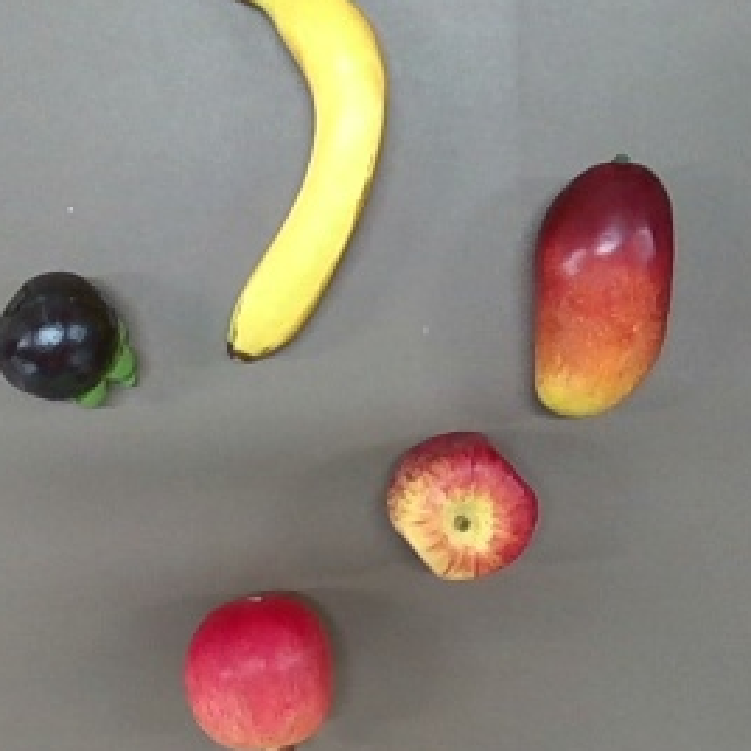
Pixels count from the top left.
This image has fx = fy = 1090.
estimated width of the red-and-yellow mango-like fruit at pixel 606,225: 6.0cm.
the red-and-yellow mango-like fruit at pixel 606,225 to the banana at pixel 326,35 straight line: 15.5cm.
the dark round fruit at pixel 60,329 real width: 5.9cm.
